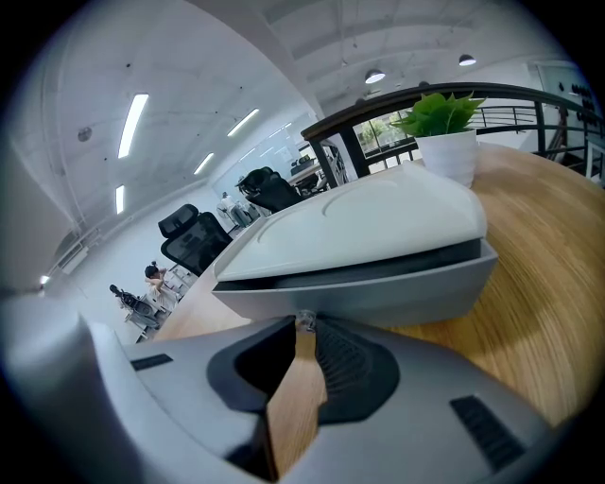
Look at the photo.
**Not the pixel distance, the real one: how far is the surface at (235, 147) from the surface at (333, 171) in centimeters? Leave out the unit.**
549.8

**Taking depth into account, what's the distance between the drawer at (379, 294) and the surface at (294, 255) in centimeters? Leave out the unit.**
7.1

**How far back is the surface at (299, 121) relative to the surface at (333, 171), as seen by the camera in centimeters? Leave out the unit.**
302.4

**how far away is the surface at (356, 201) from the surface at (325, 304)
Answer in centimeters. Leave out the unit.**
10.4

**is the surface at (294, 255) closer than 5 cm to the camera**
No.

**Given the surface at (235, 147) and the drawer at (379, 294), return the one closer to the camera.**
drawer at (379, 294)

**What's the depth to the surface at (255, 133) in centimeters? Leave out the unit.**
394.3

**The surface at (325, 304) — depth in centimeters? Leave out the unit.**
10.5

